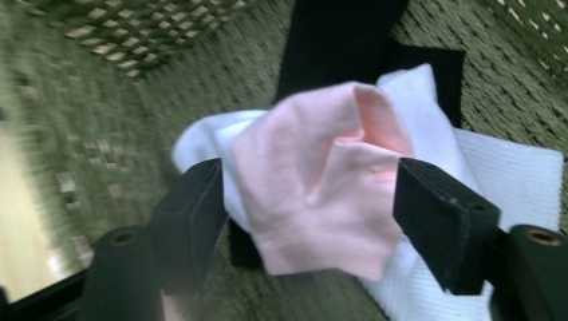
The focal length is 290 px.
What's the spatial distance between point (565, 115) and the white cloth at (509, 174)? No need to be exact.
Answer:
Straight line: 55 mm.
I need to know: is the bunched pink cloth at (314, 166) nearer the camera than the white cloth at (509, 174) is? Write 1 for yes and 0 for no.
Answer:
1
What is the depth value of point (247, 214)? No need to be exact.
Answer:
Depth: 161 mm.
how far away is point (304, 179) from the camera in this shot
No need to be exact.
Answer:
That's 149 mm.
